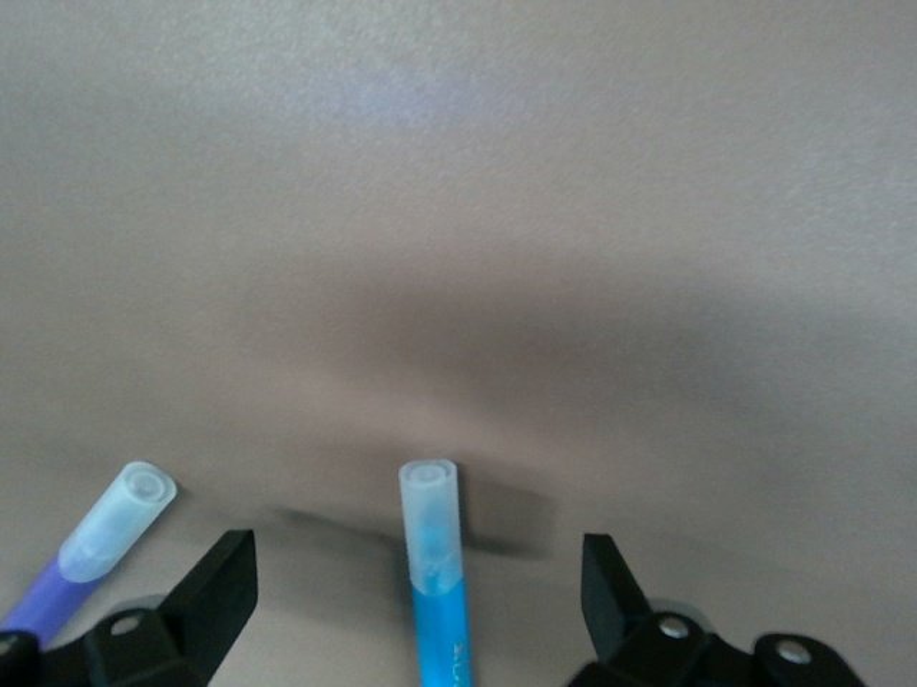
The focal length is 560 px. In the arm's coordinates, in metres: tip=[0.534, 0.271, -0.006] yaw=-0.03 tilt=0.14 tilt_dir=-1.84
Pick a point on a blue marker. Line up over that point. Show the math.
Blue marker: at (433, 566)
Going straight down, the gripper lands at: (425, 547)
Offset right in the picture ≈ 0.003 m
Offset up in the picture ≈ 0.001 m
Picture right, in the arm's axes = (cos(yaw), sin(yaw)) = (cos(-0.03), sin(-0.03)) = (1.000, -0.030)
Picture up, in the arm's axes = (-sin(yaw), cos(yaw)) = (0.030, 1.000)
Move = offset right * picture right + offset up * picture up = 0.003 * (1.000, -0.030) + 0.001 * (0.030, 1.000) = (0.003, 0.001) m
New position = tip + move = (0.534, 0.271) + (0.003, 0.001) = (0.537, 0.272) m
Length of the move = sqrt(0.003^2 + 0.001^2) = 0.003 m
Lined up to begin with (within 0.02 m)? 0.003 < 0.02, so yes
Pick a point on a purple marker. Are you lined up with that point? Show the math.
Purple marker: at (90, 556)
Going straight down, the gripper lands at: (425, 547)
Offset right in the picture ≈ -0.093 m
Offset up in the picture ≈ 0.004 m
Picture right, in the arm's axes = (cos(yaw), sin(yaw)) = (cos(-0.03), sin(-0.03)) = (1.000, -0.030)
Picture up, in the arm's axes = (-sin(yaw), cos(yaw)) = (0.030, 1.000)
Move = offset right * picture right + offset up * picture up = -0.093 * (1.000, -0.030) + 0.004 * (0.030, 1.000) = (-0.093, 0.007) m
New position = tip + move = (0.534, 0.271) + (-0.093, 0.007) = (0.441, 0.278) m
Length of the move = sqrt((-0.093)^2 + 0.007^2) = 0.093 m
Lined up (within 0.02 m)? 0.093 >= 0.02, so no
